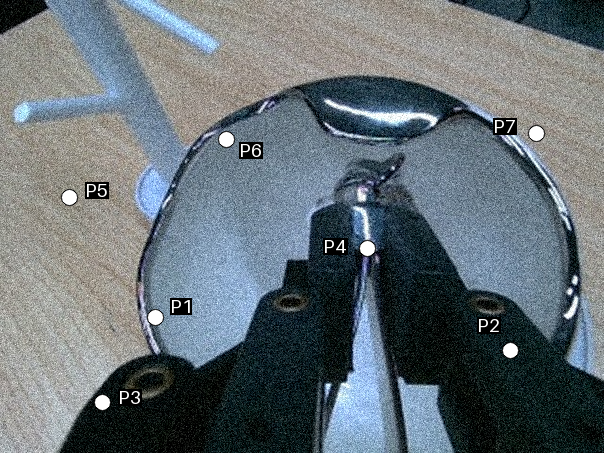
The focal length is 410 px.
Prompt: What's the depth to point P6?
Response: roughly 142 millimetres

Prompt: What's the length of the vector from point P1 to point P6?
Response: roughly 62 millimetres

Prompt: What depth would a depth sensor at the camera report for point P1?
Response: roughly 130 millimetres

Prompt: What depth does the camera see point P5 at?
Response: roughly 280 millimetres

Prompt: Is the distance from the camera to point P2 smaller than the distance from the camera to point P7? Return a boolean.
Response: true

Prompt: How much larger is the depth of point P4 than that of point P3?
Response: roughly 44 millimetres

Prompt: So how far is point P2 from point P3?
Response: roughly 57 millimetres

